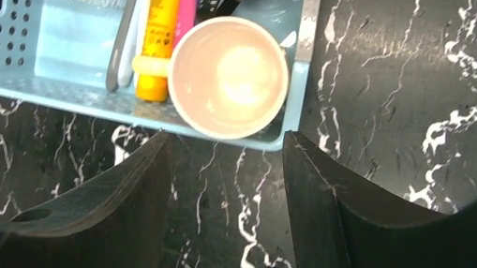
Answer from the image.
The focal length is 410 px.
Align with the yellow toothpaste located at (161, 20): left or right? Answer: left
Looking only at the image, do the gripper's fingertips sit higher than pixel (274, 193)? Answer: yes
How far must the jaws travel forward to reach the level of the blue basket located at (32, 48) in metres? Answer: 0.215 metres
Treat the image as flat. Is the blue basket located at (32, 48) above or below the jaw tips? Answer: above
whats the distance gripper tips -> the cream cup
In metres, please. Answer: 0.126 metres
